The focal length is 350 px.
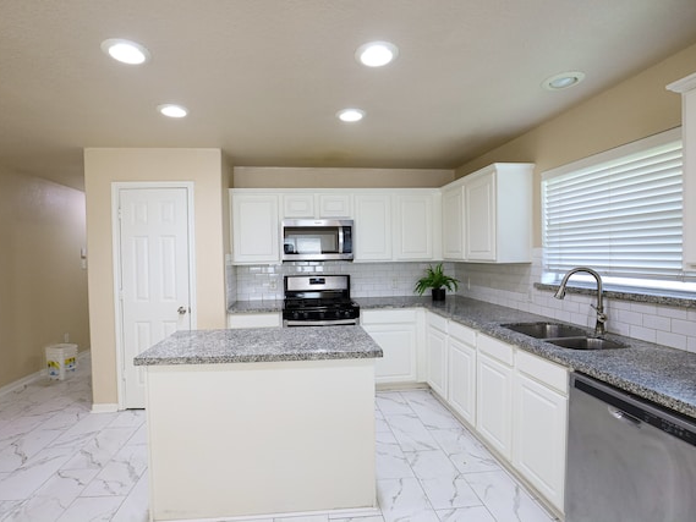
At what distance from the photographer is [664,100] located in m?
1.94

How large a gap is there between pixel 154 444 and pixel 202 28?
1994 mm

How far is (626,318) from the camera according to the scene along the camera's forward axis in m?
2.15

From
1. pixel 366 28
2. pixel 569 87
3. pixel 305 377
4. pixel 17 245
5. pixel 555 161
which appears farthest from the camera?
pixel 17 245

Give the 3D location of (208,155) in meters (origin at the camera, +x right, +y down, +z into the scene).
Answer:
(-1.31, -0.98, 3.25)

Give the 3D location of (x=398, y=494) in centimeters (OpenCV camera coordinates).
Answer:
(29, 138, 210)

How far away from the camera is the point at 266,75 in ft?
6.35

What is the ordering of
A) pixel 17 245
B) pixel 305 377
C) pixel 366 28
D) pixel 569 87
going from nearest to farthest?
pixel 366 28 < pixel 305 377 < pixel 569 87 < pixel 17 245

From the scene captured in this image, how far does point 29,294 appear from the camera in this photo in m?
4.03

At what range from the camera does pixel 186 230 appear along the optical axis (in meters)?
3.23

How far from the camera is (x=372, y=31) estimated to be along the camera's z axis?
1585 mm

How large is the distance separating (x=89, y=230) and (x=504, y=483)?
3.82 m

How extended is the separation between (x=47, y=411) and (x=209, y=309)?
5.88ft

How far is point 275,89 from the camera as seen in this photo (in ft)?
6.95

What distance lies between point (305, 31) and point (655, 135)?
6.33 ft

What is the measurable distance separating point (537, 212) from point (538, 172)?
312 mm

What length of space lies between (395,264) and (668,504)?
3.11 m

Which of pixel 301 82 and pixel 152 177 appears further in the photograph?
pixel 152 177

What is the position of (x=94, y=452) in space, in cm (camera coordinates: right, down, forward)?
(-187, 141, 253)

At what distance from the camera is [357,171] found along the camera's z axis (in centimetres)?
423

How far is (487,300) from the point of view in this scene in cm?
365

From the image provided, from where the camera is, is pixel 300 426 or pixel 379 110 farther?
pixel 379 110

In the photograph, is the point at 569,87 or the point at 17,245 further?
the point at 17,245
